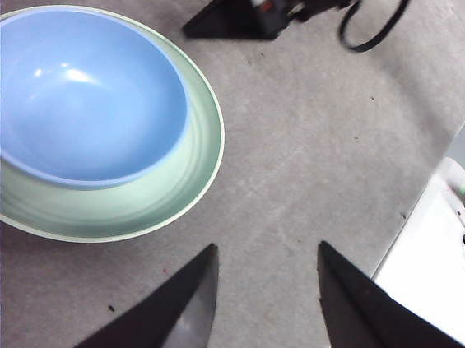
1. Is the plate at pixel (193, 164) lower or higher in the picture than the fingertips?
Higher
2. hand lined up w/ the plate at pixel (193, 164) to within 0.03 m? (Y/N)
N
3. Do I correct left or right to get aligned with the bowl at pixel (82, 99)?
Left
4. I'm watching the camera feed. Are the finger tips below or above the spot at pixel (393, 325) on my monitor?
Above
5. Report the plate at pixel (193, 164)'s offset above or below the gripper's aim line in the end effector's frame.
Down by 3.7 cm
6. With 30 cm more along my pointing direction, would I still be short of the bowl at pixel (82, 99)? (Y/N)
N
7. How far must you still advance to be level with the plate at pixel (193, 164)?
18.3 cm
